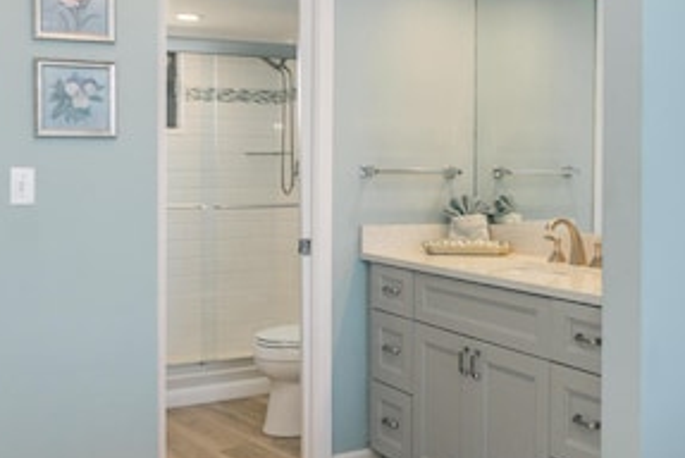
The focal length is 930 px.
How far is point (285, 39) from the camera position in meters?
5.63

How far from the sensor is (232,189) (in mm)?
5478

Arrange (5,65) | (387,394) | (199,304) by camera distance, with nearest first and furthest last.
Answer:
1. (5,65)
2. (387,394)
3. (199,304)

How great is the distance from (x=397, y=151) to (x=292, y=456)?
1395 mm

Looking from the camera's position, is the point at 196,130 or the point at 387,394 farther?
the point at 196,130

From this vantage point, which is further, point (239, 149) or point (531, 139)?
point (239, 149)

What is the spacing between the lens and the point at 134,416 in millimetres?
3006

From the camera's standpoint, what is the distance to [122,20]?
2937 millimetres

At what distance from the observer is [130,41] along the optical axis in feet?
9.68

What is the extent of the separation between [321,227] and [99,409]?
1.15 m

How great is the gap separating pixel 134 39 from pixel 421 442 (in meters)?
1.73

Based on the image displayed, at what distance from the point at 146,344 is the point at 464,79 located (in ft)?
5.92

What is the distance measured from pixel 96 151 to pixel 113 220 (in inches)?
8.6

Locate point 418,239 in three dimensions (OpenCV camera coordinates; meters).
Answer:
(0.32, 0.05, 3.90)

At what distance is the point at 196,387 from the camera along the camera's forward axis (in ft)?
16.4

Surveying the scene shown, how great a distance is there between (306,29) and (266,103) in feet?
6.36

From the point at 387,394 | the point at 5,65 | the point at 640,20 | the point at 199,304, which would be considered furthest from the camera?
the point at 199,304

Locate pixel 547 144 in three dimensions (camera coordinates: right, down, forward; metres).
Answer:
(0.81, -0.33, 3.63)

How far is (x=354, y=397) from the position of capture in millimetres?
3789

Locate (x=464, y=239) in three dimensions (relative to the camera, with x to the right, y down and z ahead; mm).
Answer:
(501, 45, 3804)

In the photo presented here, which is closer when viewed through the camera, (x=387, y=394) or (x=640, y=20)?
(x=640, y=20)

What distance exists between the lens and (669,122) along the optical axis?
212 centimetres

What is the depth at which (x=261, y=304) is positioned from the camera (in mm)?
5504
